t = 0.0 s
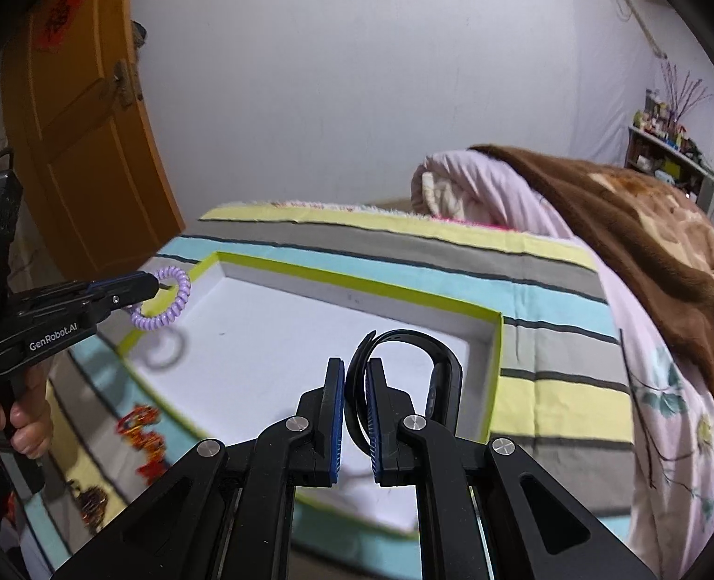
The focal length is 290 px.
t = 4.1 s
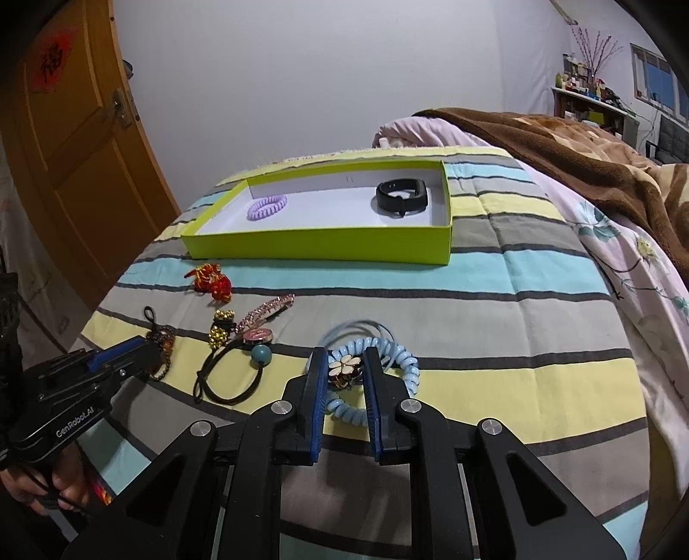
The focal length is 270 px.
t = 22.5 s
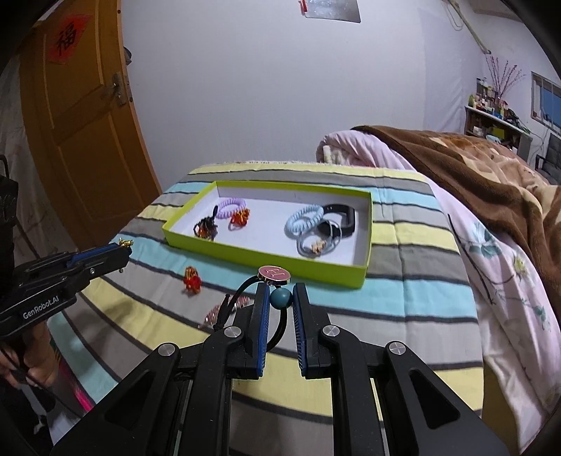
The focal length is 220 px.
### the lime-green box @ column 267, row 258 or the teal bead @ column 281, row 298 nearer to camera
the teal bead

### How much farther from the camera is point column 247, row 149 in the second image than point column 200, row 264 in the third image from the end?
90.0 centimeters

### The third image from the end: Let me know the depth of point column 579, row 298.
about 22.0 centimeters

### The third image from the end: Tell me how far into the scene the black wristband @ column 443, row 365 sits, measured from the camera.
about 12.0 centimeters

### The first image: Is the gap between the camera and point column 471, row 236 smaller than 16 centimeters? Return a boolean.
false

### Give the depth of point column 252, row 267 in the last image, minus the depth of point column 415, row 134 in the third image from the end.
-88.4 centimeters

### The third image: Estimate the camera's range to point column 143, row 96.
about 95.9 centimeters

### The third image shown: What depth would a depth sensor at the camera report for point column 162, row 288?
about 24.1 centimeters

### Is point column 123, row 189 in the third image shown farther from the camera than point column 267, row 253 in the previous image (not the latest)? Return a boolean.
true

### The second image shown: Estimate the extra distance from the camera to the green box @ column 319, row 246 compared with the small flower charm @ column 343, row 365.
about 8.1 centimeters

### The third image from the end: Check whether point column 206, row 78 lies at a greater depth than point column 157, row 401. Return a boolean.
true

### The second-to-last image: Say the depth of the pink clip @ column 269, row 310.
about 18.9 centimeters

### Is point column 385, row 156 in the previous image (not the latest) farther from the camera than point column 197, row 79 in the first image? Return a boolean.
false

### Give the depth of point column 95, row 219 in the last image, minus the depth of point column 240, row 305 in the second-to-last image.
87.0 centimeters

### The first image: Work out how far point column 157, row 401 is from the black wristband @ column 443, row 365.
about 21.9 centimeters

